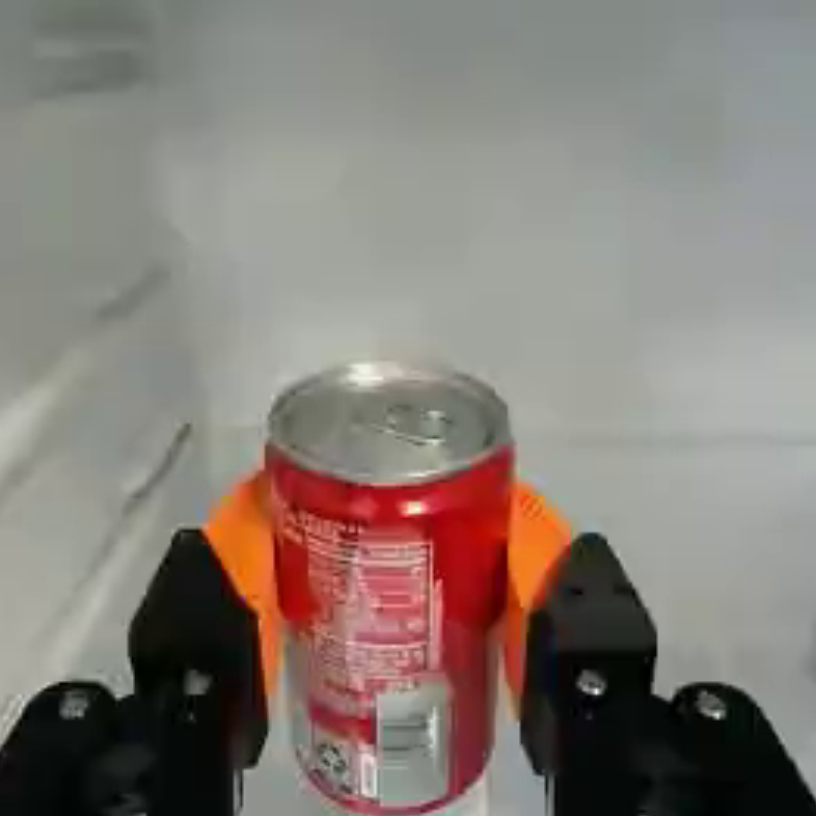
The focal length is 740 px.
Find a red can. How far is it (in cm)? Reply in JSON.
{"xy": [387, 456], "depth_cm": 15.3}
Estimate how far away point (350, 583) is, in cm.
15.7
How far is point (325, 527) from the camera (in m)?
0.153
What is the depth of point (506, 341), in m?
0.375
